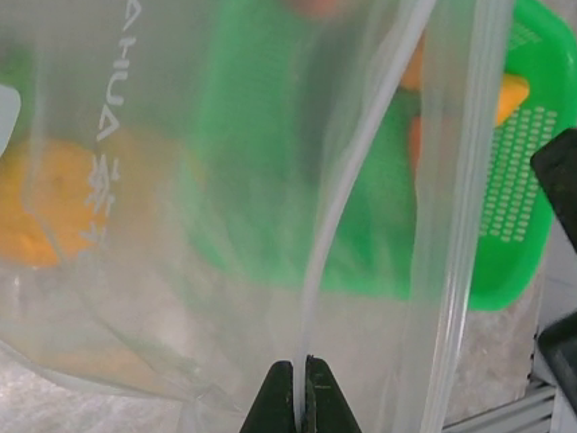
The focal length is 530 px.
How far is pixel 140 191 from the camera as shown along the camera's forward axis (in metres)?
0.357

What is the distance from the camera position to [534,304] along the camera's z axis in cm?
69.4

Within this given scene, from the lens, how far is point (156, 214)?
364 mm

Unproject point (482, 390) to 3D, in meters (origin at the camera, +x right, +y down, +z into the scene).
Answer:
(0.242, 0.218, 0.660)

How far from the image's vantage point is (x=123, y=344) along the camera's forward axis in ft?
1.238

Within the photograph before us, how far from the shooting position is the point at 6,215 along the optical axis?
0.315 meters

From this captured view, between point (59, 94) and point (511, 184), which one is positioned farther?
point (511, 184)

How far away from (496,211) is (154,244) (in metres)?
0.340

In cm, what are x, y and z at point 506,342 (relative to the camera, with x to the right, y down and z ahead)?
(27.8, 16.0, 67.2)

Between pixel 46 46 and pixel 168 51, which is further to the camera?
pixel 168 51

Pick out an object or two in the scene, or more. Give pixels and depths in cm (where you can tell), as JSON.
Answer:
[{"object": "zipper", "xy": [385, 86]}, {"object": "citrus", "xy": [38, 203], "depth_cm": 32.0}, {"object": "bag", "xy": [132, 42], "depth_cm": 33.6}]

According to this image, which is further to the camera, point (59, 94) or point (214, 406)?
point (214, 406)

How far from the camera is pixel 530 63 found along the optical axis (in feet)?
1.621

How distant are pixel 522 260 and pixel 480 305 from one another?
0.068m

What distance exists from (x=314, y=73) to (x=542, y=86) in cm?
26.1

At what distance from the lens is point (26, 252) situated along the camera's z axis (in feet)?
1.071

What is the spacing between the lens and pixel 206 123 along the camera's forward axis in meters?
0.362

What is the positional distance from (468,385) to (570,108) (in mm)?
346
